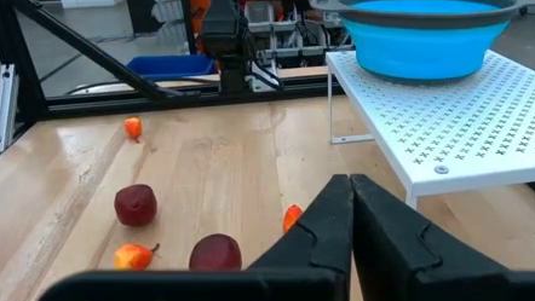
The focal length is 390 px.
[request] Hey, how wide's the fruit at (136, 200) (inches)?
[reply] Approx. 1.7 in
